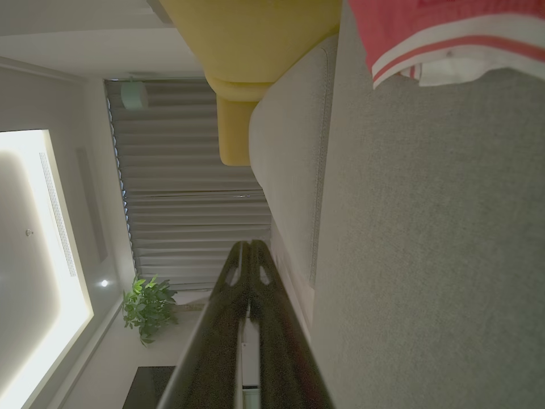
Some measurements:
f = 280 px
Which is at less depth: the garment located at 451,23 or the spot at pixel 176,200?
the garment located at 451,23

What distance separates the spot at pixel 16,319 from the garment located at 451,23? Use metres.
about 3.274 m

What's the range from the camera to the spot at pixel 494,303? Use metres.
about 0.135 m

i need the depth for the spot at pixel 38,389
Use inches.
about 85.4 in

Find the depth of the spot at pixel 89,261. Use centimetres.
about 313.8 cm

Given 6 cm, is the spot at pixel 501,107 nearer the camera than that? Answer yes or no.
no

